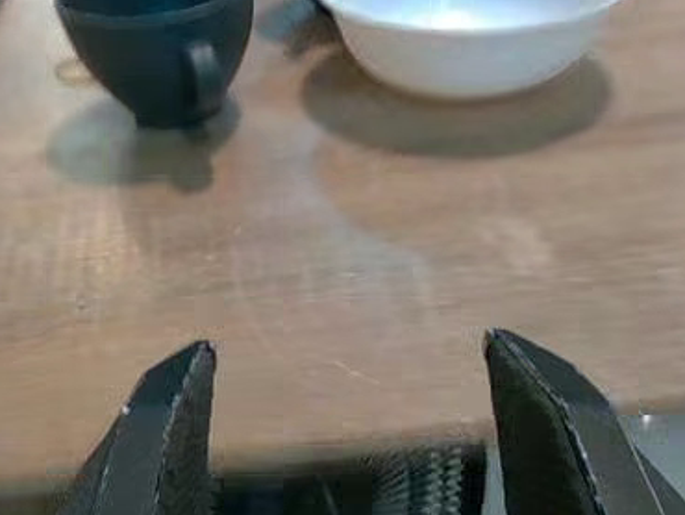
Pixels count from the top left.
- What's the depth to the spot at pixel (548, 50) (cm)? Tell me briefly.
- The camera is 34.0 centimeters from the spot at pixel (548, 50).
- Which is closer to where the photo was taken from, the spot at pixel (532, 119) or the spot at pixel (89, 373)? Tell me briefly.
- Pretty sure it's the spot at pixel (89, 373).
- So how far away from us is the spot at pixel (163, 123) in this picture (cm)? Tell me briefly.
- Approximately 37.3 centimeters.
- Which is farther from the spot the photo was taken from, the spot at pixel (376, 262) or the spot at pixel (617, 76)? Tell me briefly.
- My answer is the spot at pixel (617, 76).
